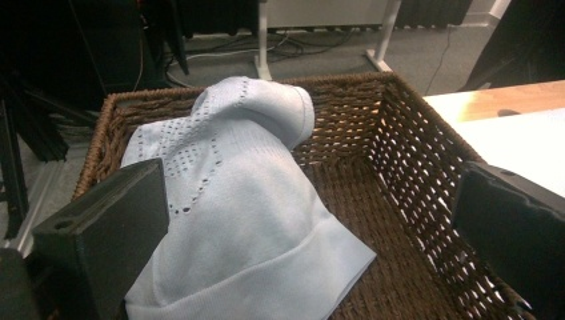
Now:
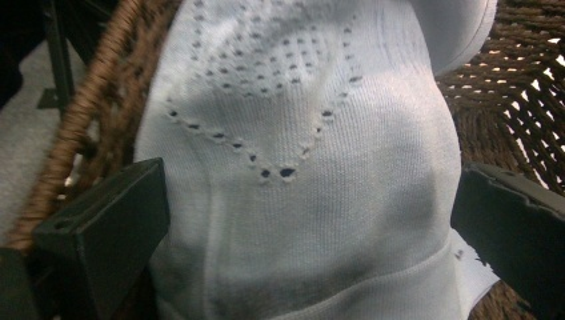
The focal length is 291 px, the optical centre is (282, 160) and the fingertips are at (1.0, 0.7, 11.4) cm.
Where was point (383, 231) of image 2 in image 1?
[251, 236]
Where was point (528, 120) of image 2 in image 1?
[379, 160]
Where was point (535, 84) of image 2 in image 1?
[377, 137]
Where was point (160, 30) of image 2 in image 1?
[118, 140]
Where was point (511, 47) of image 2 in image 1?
[350, 118]
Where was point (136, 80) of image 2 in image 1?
[105, 173]
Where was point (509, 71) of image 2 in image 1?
[358, 131]
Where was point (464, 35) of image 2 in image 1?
[295, 123]
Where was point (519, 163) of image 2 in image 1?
[381, 189]
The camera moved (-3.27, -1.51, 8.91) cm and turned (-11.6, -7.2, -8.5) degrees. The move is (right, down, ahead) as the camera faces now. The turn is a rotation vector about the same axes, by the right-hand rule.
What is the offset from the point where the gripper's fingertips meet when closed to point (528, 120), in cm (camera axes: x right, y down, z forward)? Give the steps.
In image 1: (379, 160)
Lens distortion: small
With the camera's turn undone = (379, 160) rotated by (11.6, 7.2, 8.5) degrees = (427, 117)
Shift in x = 427 - 528 = -101 px
Pixels from centre = 427 - 282 = 145 px
Depth = (focal length * move right - pixels from centre * move ahead) / shift = (291 * (-3.27) - 145 * 8.91) / (-101) = (-951.57 - 1291.95) / (-101) = -2243.52 / (-101) = 22.2 cm
Right of the camera ≈ 19.0 cm
Down from the camera ≈ -3.1 cm
Offset = (right, down, depth) - fingertips = (19.0, -3.1, 22.2) - (1.0, 0.7, 11.4) = (18.0, -3.8, 10.8) cm
Would closing now pinch that exact spot? no
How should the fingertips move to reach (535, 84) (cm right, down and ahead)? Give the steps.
In image 1: (377, 137)
Lens distortion: small
With the camera's turn undone = (377, 137) rotated by (11.6, 7.2, 8.5) degrees = (431, 92)
Shift in x = 431 - 535 = -104 px
Pixels from centre = 431 - 282 = 149 px
Depth = (focal length * move right - pixels from centre * move ahead) / shift = (291 * (-3.27) - 149 * 8.91) / (-104) = (-951.57 - 1327.59) / (-104) = -2279.16 / (-104) = 21.9 cm
Right of the camera ≈ 19.2 cm
Down from the camera ≈ -5.8 cm
Offset = (right, down, depth) - fingertips = (19.2, -5.8, 21.9) - (1.0, 0.7, 11.4) = (18.2, -6.5, 10.5) cm
Would closing now pinch that exact spot? no
